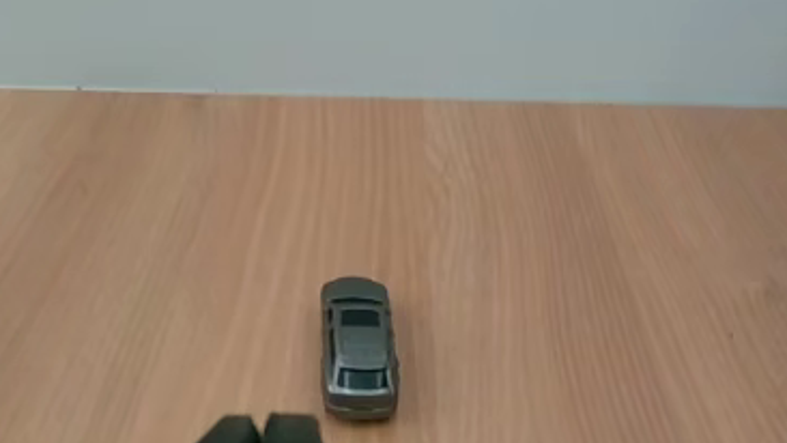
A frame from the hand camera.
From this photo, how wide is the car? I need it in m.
The car: about 0.024 meters.

